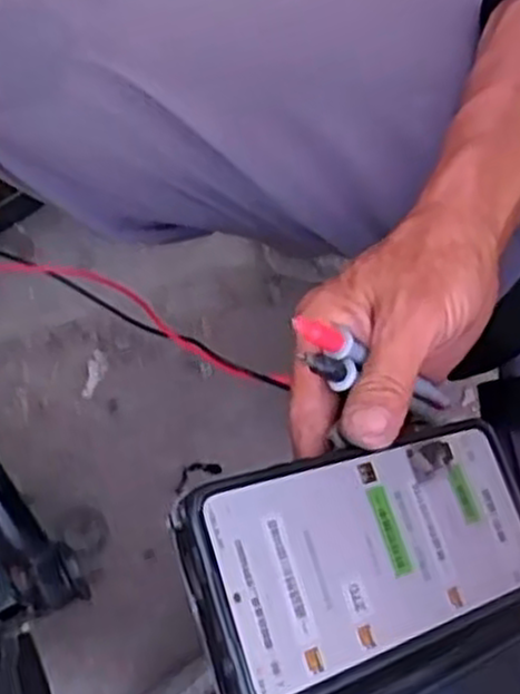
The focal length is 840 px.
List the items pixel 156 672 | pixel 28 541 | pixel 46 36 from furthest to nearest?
1. pixel 156 672
2. pixel 28 541
3. pixel 46 36

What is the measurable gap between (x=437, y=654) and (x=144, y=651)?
57.8cm

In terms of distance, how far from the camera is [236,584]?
285mm

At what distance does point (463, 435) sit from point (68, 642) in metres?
0.612

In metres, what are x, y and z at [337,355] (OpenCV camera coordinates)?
(0.033, 0.004, 0.352)

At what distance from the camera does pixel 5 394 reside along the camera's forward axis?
0.867m

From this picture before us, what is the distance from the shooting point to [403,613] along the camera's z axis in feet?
1.039

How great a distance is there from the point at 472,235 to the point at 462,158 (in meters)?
0.039

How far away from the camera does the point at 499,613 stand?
0.341 m

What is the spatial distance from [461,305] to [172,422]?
554mm

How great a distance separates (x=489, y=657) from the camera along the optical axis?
0.325 metres

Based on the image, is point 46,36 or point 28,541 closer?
point 46,36

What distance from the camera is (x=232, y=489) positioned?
0.298 m

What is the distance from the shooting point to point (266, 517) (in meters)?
0.302

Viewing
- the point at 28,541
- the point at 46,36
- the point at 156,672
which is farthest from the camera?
the point at 156,672

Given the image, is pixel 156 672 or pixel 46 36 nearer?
pixel 46 36

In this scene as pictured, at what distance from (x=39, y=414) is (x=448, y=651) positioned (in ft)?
2.042

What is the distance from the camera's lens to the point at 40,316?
0.866 meters

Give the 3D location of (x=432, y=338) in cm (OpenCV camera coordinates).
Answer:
(7.3, -0.4, 34.9)

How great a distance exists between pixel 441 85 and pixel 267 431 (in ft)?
1.628

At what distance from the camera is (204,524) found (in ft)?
0.952

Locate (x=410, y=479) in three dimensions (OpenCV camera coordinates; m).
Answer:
(0.062, 0.054, 0.344)
